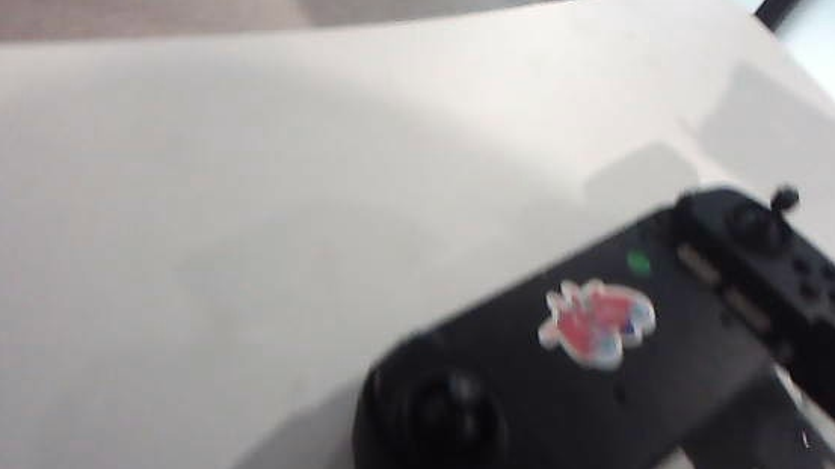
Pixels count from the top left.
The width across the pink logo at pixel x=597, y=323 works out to 4 centimetres.
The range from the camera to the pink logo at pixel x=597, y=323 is 25 centimetres.
